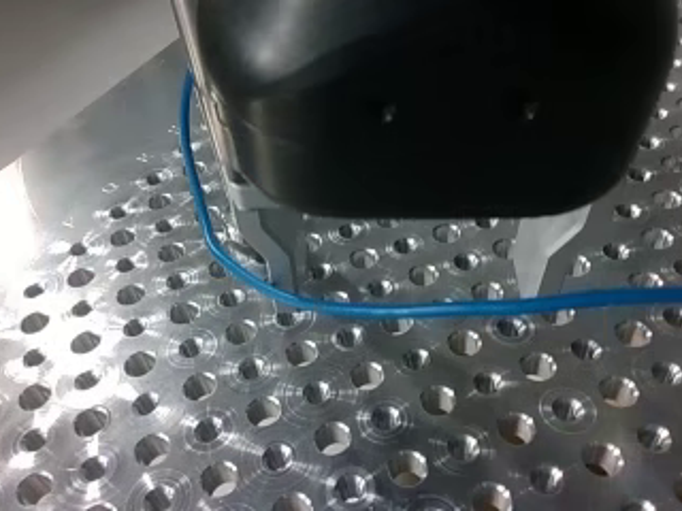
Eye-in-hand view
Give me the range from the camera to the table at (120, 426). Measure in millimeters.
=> 168 millimeters from the camera.
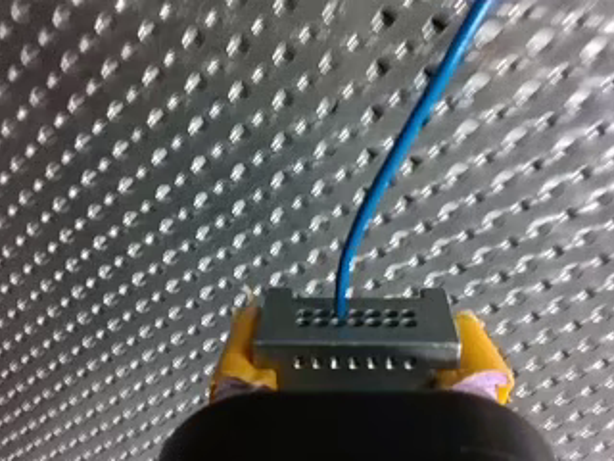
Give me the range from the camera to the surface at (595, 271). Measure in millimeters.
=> 258 millimeters from the camera.
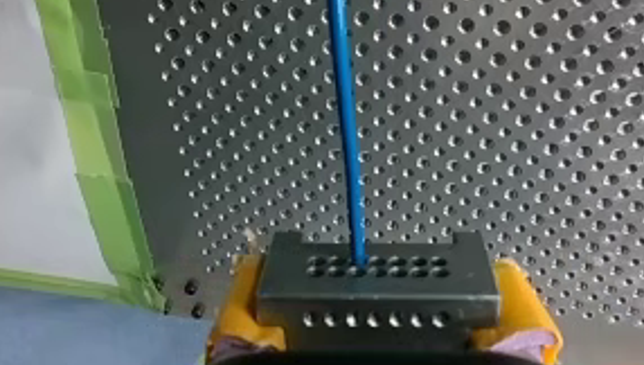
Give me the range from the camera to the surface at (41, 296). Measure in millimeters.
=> 700 millimeters from the camera.
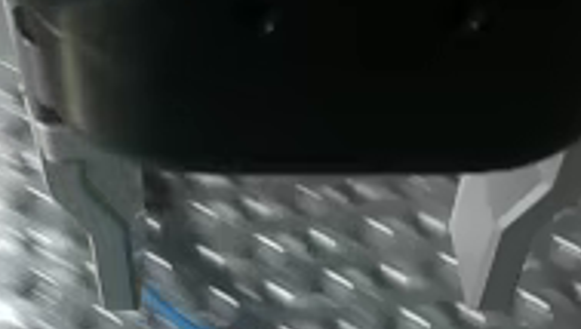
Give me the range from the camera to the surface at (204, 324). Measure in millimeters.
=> 216 millimeters from the camera.
